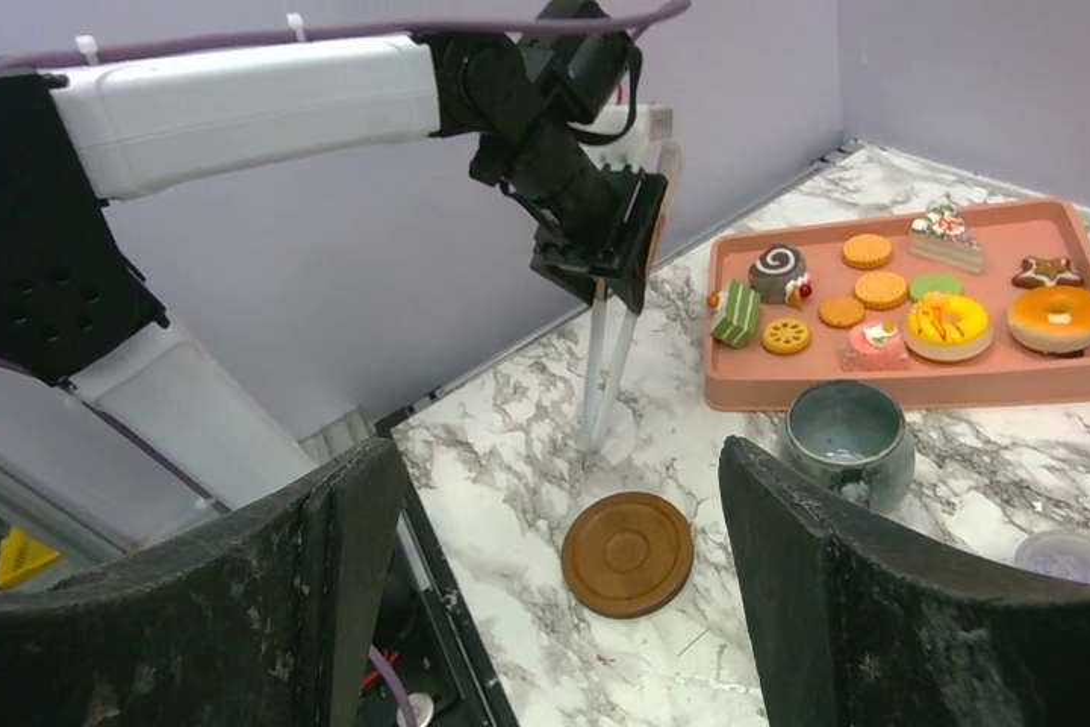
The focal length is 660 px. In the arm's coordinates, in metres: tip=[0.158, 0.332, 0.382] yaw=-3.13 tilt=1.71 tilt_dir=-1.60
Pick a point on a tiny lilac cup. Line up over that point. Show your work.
Tiny lilac cup: at (1071, 556)
Where the gripper would land: below the image
Gap right in the image ~ 0.227 m
Gap up in the image ~ 0.118 m
Image right, in the arm's axes = (cos(yaw), sin(yaw)) = (cos(-3.13), sin(-3.13)) = (-1.000, -0.012)
Image up, in the arm's axes = (-sin(yaw), cos(yaw)) = (0.012, -1.000)
Move = gap right * image right + gap up * image up = 0.227 * (-1.000, -0.012) + 0.118 * (0.012, -1.000) = (-0.226, -0.121) m
New position = tip + move = (0.158, 0.332) + (-0.226, -0.121) = (-0.068, 0.211) m
Distance to move = sqrt((-0.226)**2 + (-0.121)**2) = 0.256 m
Already lined up (within 0.02 m)? 0.256 >= 0.02, so no
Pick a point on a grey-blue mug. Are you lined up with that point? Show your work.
Grey-blue mug: at (843, 443)
Where the gripper would land: below the image
Gap right in the image ~ 0.126 m
Gap up in the image ~ 0.229 m
Image right, in the arm's axes = (cos(yaw), sin(yaw)) = (cos(-3.13), sin(-3.13)) = (-1.000, -0.012)
Image up, in the arm's axes = (-sin(yaw), cos(yaw)) = (0.012, -1.000)
Move = gap right * image right + gap up * image up = 0.126 * (-1.000, -0.012) + 0.229 * (0.012, -1.000) = (-0.123, -0.231) m
New position = tip + move = (0.158, 0.332) + (-0.123, -0.231) = (0.035, 0.101) m
Distance to move = sqrt((-0.123)**2 + (-0.231)**2) = 0.262 m
Lined up (within 0.02 m)? 0.262 >= 0.02, so no
